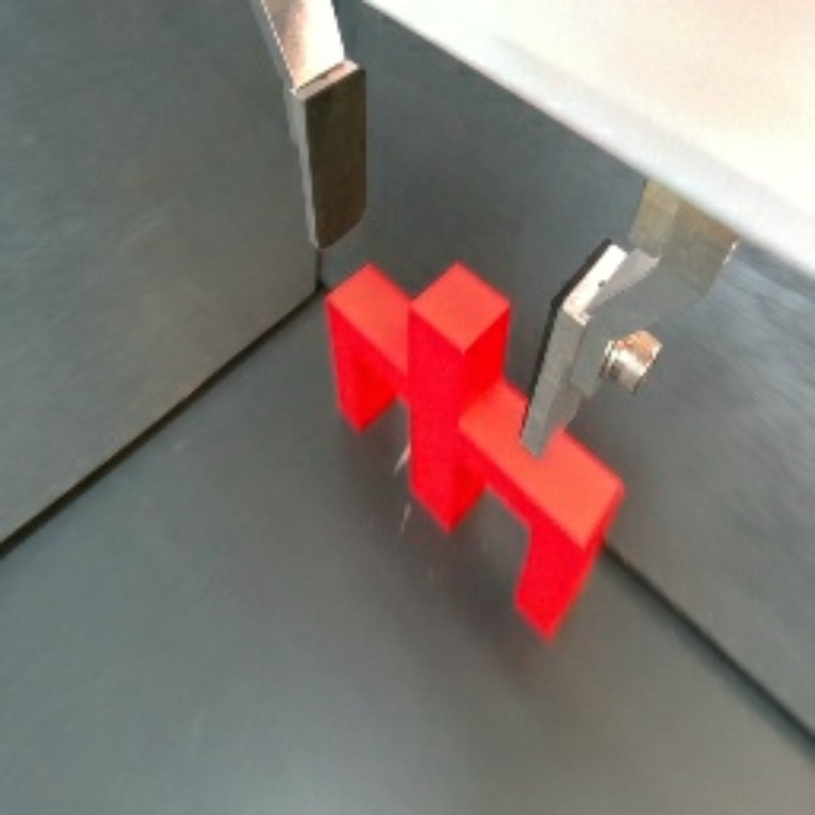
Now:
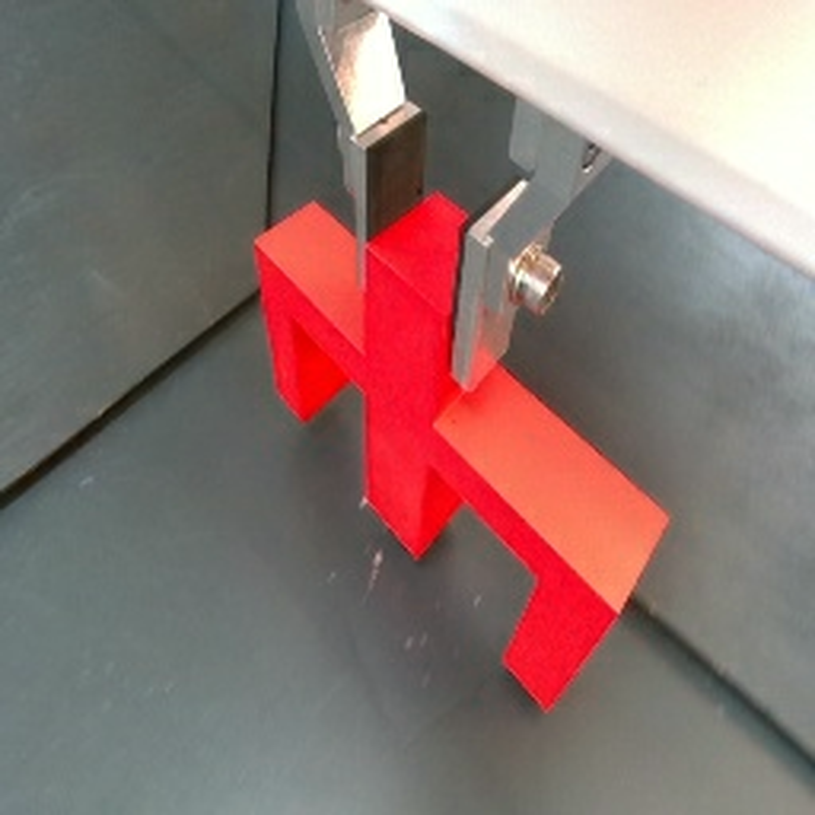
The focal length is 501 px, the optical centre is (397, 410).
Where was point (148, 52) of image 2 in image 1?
[229, 105]
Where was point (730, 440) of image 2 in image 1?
[687, 426]
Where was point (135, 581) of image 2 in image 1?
[221, 522]
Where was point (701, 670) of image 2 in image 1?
[664, 607]
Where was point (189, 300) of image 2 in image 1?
[257, 305]
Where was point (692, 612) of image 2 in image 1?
[656, 560]
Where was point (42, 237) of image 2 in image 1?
[150, 253]
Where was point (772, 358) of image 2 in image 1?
[720, 362]
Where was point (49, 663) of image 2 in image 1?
[161, 578]
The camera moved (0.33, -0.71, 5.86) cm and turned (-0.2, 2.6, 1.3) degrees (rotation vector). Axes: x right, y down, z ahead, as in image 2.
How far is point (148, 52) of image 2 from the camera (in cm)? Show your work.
Match in image 1: (229, 105)
Lens distortion: small, but non-square pixels can throw off triangulation
Depth ≈ 26.3 cm
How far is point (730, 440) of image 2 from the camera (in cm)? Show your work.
Match in image 1: (687, 426)
Lens distortion: small
Without the rotation = (687, 426) rotated by (0.2, -2.6, -1.3) degrees = (658, 418)
Shift in x = 658 − 730 = -72 px
Pixels from centre = 658 − 397 = 261 px
Depth = (focal length × move right − pixels from centre × move ahead) / shift = (501 × 0.33 − 261 × 5.86) / (-72) = (165.33 − 1529.46) / (-72) = -1364.13 / (-72) = 18.9 cm
